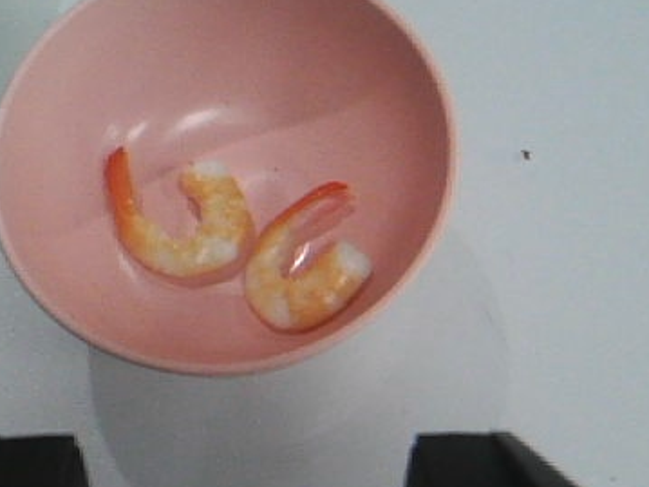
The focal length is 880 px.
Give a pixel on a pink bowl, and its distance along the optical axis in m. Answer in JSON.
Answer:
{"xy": [223, 156], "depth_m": 0.312}

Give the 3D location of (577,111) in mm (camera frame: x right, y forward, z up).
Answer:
(90, 329, 47)

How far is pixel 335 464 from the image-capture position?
27.9 cm

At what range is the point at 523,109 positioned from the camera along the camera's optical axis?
32.9 centimetres

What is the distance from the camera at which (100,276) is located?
0.926ft

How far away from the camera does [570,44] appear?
0.341 metres

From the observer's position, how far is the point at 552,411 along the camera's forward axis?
0.939 feet

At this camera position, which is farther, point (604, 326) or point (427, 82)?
point (604, 326)

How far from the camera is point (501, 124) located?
32.7 centimetres

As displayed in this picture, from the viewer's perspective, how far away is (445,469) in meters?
0.103

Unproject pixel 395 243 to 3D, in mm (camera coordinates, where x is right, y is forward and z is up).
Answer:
(21, 274, 0)

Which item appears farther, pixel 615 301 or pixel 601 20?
pixel 601 20

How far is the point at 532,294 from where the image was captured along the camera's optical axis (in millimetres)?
302

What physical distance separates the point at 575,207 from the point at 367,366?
9.1cm

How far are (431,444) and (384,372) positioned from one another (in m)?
0.184

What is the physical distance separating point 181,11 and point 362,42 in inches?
2.38

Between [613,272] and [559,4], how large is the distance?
10.8 cm

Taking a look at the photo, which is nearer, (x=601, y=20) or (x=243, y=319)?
(x=243, y=319)
